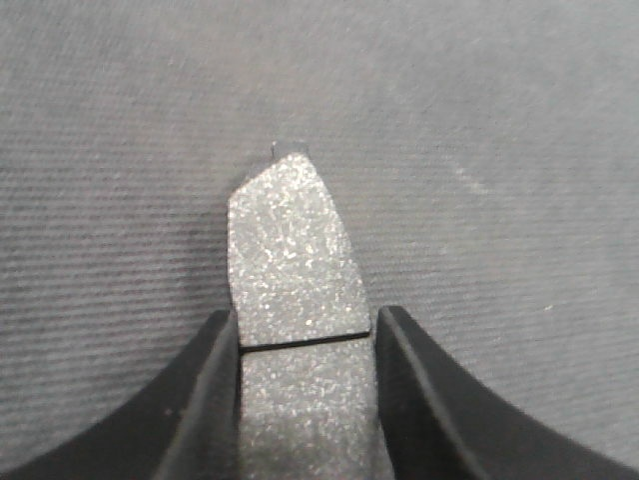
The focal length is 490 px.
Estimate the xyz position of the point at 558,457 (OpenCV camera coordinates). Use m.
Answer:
(0.031, 0.029, 0.061)

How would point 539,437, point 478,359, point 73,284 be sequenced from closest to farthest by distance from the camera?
point 539,437 < point 73,284 < point 478,359

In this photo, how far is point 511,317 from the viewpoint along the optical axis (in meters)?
0.16

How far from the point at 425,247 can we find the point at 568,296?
2.18 inches

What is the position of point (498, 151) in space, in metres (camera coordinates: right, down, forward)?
(0.067, -0.024, 0.175)

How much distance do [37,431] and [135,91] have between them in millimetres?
88

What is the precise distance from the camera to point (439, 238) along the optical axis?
0.16 meters

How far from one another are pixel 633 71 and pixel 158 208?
8.07 inches

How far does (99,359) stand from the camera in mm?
118

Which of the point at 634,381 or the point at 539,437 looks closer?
the point at 539,437

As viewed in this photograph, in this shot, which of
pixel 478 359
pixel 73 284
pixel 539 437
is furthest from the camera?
pixel 478 359

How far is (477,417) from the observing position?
0.07 metres

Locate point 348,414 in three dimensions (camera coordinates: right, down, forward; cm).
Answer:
(0.9, 4.3, 11.0)

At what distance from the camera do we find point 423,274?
0.15 metres

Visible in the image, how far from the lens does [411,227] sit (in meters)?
0.16

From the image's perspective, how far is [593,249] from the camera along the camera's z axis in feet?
0.58

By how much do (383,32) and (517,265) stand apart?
0.09m

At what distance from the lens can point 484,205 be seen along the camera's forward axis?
0.17 meters

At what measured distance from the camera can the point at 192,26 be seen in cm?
14.8

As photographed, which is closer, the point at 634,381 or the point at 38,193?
the point at 38,193

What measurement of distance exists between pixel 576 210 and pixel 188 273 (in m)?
0.14

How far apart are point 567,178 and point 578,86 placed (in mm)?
43

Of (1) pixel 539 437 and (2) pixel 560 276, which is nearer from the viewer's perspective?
(1) pixel 539 437
